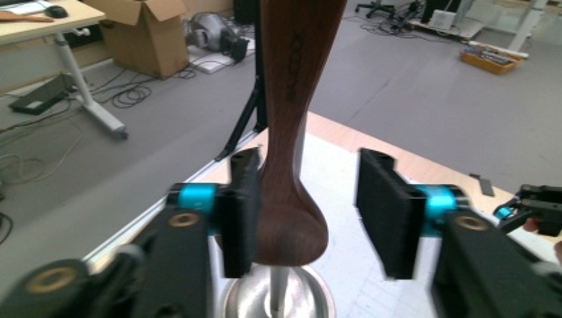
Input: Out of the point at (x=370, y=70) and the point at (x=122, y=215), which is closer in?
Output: point at (x=122, y=215)
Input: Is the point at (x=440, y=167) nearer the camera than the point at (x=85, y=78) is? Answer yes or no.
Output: Yes.
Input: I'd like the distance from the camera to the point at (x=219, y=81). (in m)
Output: 2.08
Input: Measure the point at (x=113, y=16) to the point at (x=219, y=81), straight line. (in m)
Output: 0.75
